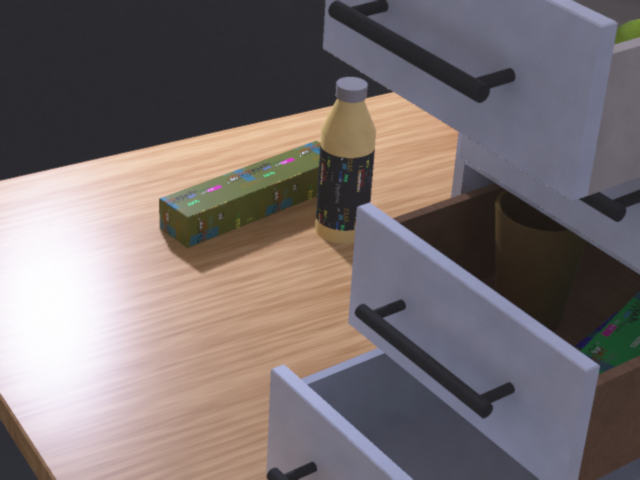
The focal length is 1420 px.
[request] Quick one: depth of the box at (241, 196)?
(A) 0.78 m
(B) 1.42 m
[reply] B
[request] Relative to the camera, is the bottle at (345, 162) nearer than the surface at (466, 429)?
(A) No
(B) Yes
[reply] A
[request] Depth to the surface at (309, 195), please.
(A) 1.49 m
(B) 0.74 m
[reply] A
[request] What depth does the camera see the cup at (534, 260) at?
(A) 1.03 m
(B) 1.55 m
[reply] A
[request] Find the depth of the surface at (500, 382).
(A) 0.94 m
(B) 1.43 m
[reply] A
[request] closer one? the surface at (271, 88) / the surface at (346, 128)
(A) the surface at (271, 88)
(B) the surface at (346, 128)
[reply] B
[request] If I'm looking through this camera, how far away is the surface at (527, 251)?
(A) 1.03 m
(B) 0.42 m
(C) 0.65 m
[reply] A
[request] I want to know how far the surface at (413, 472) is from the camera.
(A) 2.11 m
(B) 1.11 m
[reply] B
